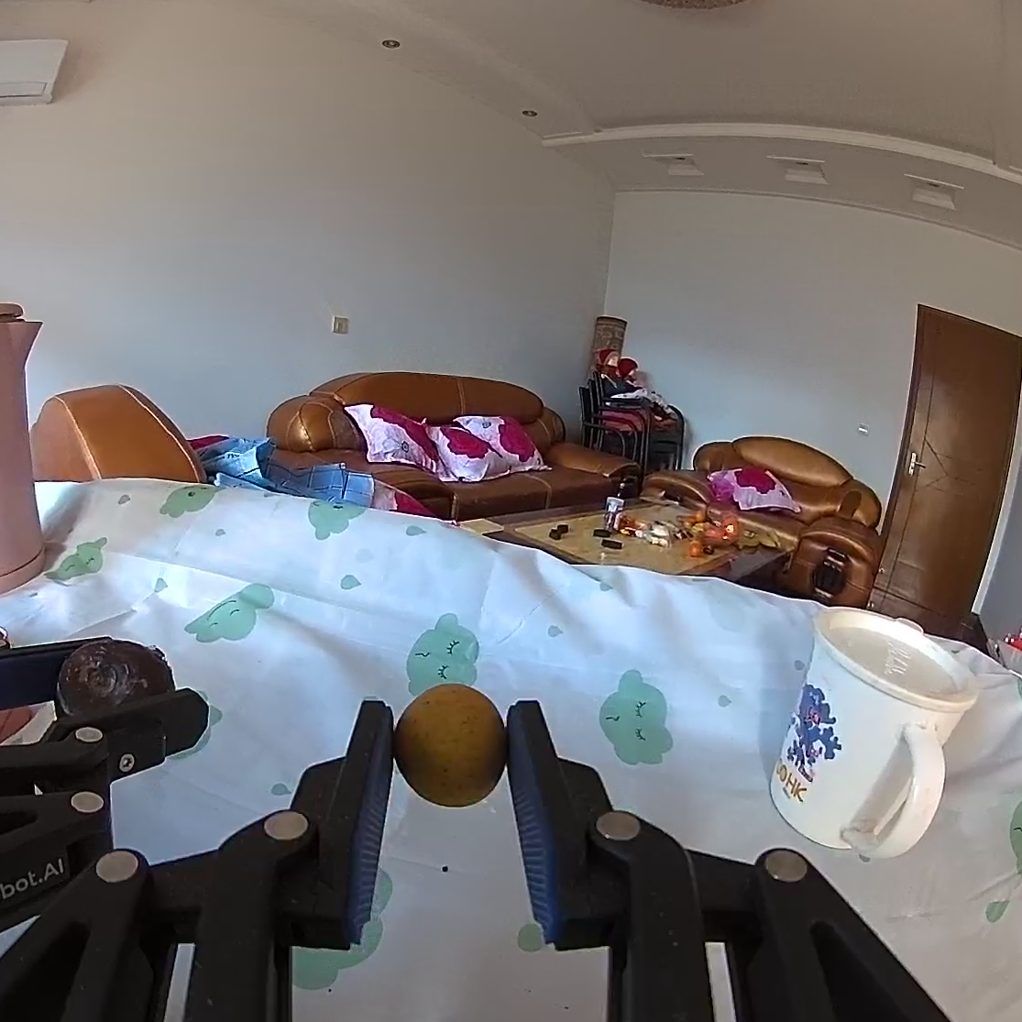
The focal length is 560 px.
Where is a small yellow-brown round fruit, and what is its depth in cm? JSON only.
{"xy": [450, 743], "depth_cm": 11.3}
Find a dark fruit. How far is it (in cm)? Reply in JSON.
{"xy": [107, 672], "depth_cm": 14.6}
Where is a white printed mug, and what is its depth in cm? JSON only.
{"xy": [868, 740], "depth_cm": 18.5}
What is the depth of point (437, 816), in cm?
22.4
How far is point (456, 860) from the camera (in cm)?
20.1
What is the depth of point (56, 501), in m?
0.452
